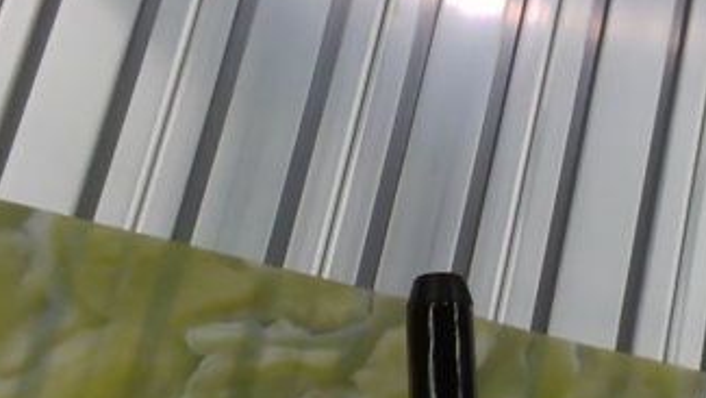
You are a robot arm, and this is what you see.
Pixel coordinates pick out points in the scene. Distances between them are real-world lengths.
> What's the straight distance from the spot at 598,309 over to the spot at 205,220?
In the real scene, the spot at 598,309 and the spot at 205,220 are separated by 178 millimeters, point to point.
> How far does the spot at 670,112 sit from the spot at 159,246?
Going straight from the spot at 159,246 to the spot at 670,112 covers 243 millimeters.
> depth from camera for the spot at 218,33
In camera coordinates, the spot at 218,33 has a depth of 454 millimeters.
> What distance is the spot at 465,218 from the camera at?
Along the camera's viewing axis, the spot at 465,218 is 438 millimeters out.
